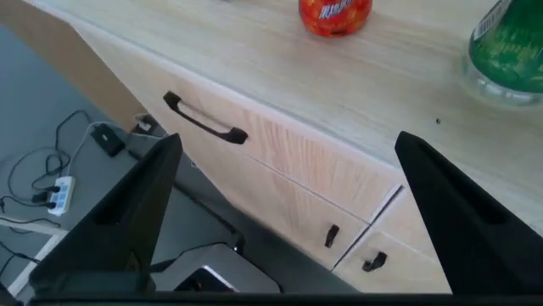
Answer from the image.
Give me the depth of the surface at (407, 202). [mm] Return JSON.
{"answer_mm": 233}
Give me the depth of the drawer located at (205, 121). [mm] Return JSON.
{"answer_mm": 370}
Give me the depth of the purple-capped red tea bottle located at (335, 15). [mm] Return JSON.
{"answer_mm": 236}
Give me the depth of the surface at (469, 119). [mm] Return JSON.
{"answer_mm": 207}
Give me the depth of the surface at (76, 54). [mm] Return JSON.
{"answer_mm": 1151}
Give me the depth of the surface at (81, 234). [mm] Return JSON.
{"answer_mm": 73}
